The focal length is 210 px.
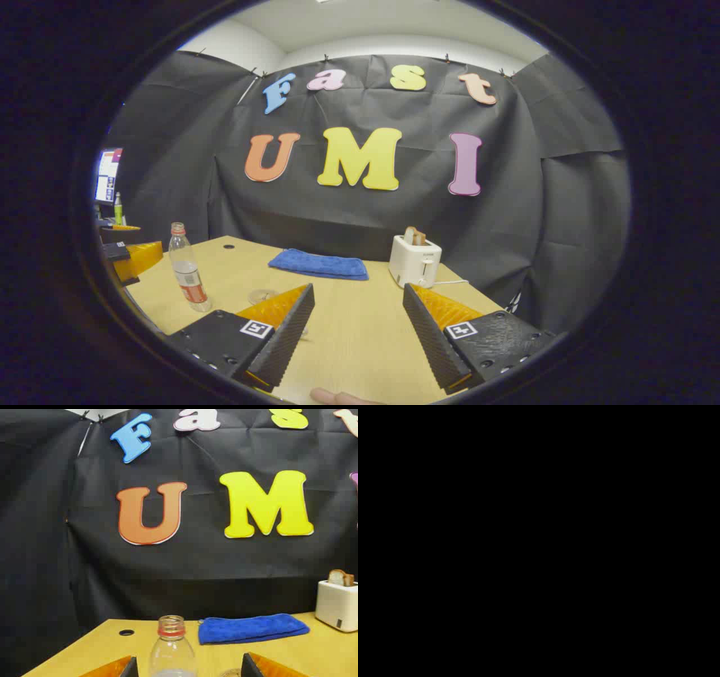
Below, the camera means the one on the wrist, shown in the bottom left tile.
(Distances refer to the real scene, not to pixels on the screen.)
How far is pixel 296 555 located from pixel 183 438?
27.11 inches

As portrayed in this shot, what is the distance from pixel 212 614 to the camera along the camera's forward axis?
27.01 inches

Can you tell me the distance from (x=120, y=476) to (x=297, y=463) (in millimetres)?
712

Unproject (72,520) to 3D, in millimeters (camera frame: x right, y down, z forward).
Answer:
(-449, -123, 802)

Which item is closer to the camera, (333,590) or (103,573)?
(333,590)

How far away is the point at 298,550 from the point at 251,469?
36.6 centimetres

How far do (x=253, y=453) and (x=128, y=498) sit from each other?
52.2 centimetres

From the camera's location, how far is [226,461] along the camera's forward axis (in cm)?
72.2

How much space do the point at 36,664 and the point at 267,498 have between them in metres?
1.101

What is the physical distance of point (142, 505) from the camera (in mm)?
784

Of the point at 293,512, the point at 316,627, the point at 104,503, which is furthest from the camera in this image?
the point at 104,503

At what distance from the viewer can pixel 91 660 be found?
15.49 inches

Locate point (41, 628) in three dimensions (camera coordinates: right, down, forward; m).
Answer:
(-0.526, 0.338, 0.596)

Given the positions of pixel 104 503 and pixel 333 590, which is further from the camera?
pixel 104 503

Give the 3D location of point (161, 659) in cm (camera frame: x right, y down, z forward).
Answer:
(-1.9, 12.6, 17.2)

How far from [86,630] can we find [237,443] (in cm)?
105.3

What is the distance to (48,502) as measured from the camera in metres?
0.725

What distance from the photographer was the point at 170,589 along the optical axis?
71.6cm

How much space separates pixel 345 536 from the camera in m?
0.586

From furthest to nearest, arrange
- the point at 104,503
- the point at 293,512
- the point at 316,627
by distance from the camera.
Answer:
the point at 104,503, the point at 293,512, the point at 316,627

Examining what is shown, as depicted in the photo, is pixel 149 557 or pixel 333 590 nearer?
pixel 333 590

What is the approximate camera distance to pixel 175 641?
0.180 metres

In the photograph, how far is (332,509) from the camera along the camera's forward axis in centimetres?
60.7
